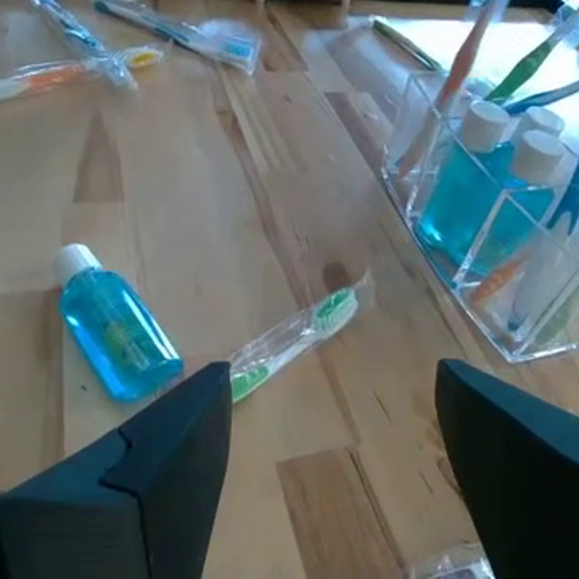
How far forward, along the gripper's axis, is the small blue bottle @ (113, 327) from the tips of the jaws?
0.121 m
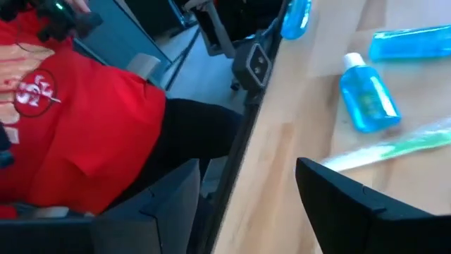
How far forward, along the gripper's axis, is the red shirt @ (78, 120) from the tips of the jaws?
0.278 m
